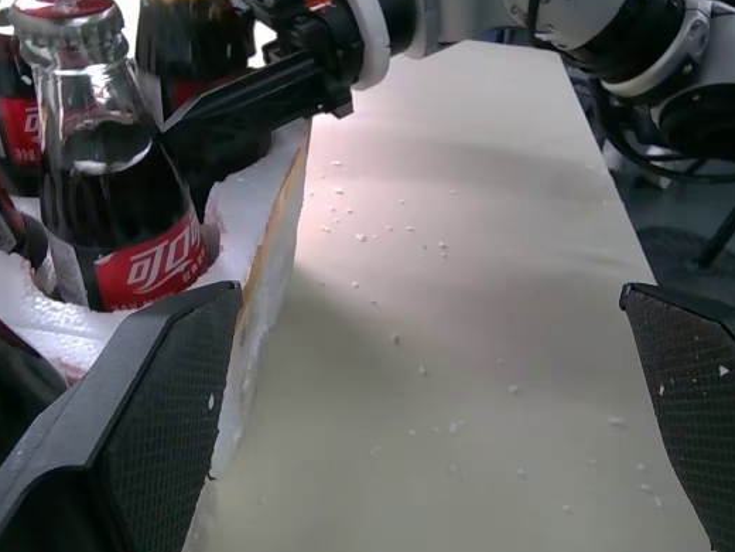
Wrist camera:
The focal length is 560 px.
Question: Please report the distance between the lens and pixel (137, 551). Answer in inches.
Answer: 2.5

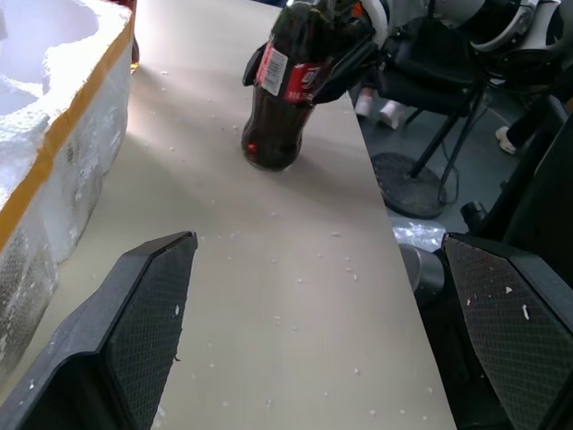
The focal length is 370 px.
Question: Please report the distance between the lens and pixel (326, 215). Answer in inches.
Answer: 11.9

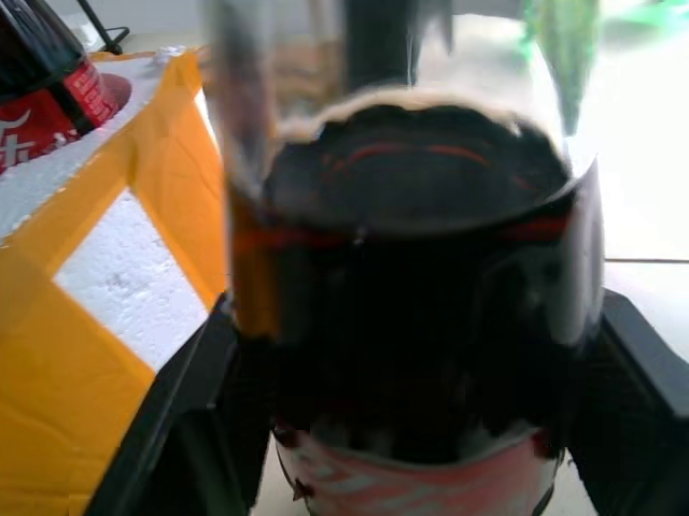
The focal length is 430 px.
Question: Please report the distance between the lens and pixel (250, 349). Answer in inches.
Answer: 2.6

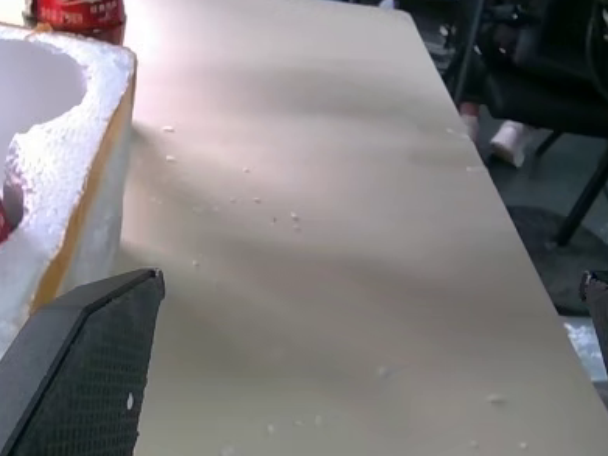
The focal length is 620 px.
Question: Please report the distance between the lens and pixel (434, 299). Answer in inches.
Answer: 12.4

